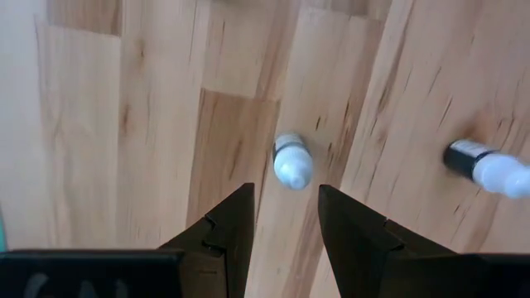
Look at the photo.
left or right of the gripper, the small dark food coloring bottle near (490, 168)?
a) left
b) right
b
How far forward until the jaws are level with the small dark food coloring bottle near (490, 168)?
0.6 in.
